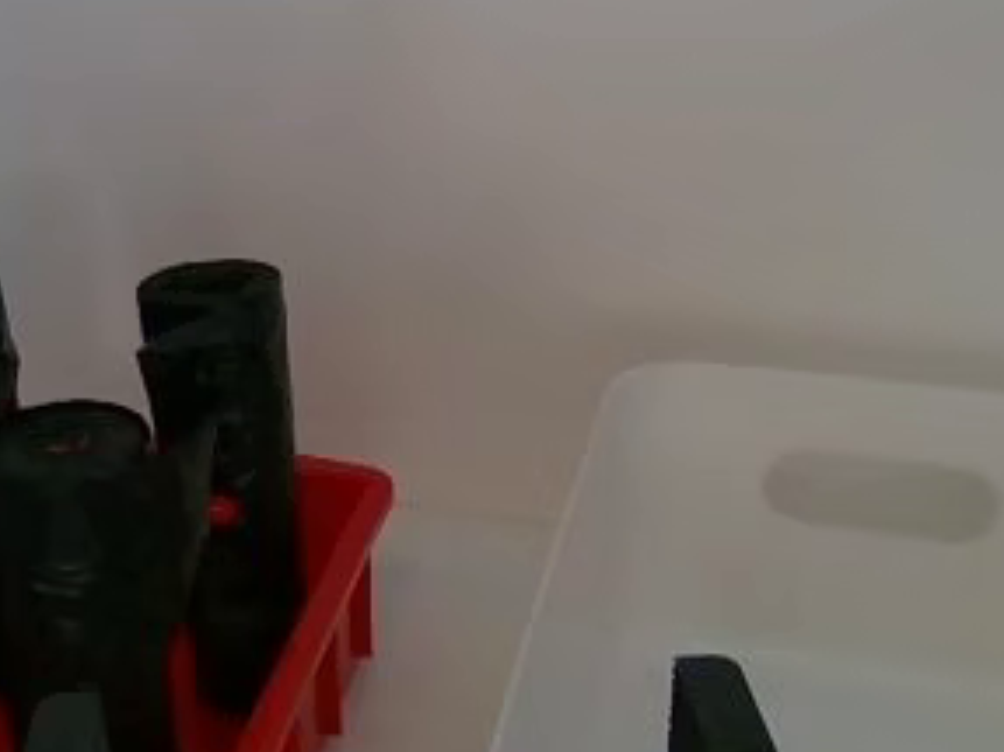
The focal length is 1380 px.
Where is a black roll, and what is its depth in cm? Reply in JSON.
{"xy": [211, 320], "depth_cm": 43.2}
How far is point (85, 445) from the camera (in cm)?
34.6
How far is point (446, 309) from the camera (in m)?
0.596
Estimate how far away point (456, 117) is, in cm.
56.1
